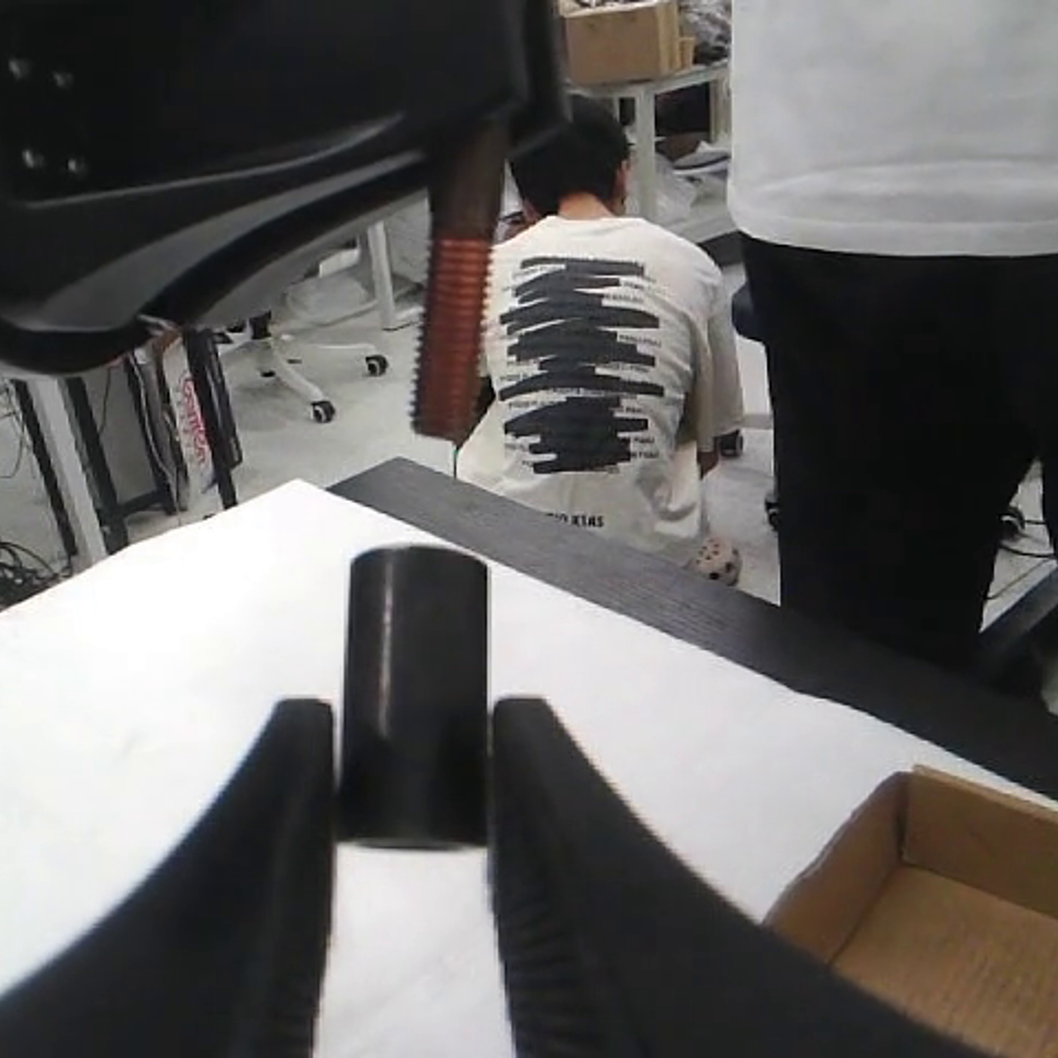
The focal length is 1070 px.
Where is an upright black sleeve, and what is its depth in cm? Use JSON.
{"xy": [415, 695], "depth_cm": 11.5}
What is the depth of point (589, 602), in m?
0.600
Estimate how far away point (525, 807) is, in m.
0.094
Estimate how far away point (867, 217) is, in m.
0.578
